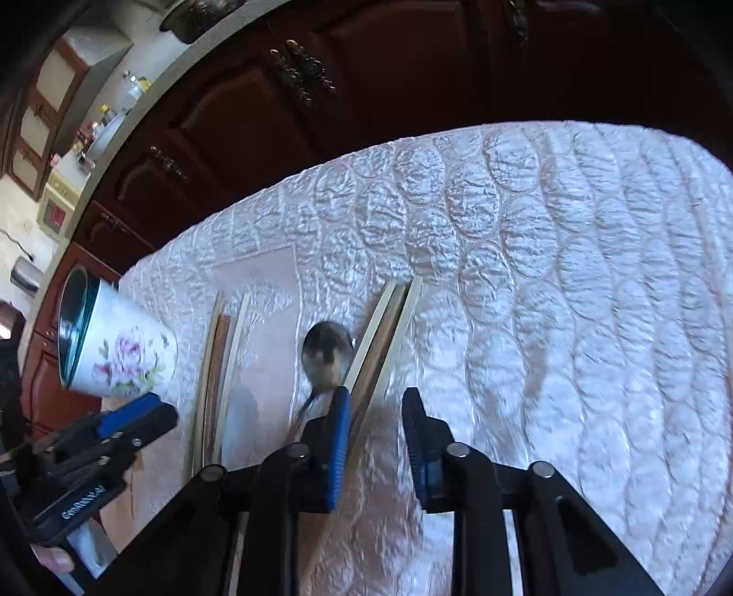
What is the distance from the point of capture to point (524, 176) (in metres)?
0.124

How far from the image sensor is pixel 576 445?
0.098m

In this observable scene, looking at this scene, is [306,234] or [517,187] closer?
[517,187]

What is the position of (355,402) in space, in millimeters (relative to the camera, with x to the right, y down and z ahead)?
(-7, 41, 147)

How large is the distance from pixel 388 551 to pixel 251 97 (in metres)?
0.689

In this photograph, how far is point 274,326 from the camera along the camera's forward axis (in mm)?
193

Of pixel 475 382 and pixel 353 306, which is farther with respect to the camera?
pixel 353 306

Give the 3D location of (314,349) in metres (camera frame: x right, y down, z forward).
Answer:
(-0.031, 0.014, 0.160)

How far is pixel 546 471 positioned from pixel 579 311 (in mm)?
90

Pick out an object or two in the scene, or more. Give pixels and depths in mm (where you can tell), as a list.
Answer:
- kitchen counter [136, 108]
- white quilted cloth [550, 275]: 125 mm

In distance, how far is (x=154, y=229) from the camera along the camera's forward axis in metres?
0.709

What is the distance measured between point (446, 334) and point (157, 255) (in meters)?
0.327

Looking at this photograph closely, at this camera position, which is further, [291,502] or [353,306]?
[353,306]

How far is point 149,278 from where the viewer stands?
10.51 inches

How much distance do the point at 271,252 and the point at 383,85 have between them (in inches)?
17.97

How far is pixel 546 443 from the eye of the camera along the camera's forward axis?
10.5 centimetres

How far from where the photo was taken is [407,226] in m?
0.156

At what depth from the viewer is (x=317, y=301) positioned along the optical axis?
0.181 m
